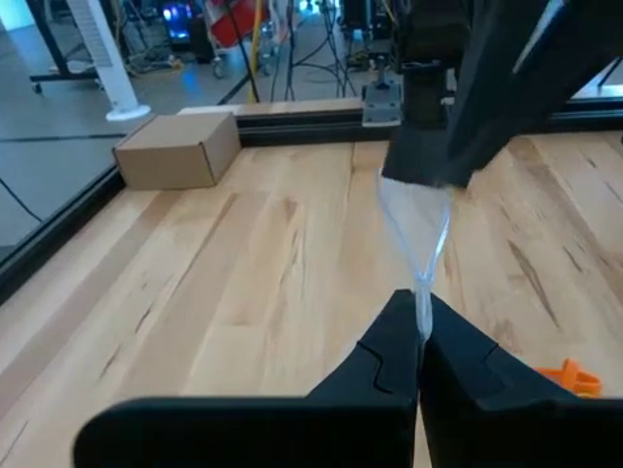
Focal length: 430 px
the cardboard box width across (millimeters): 139
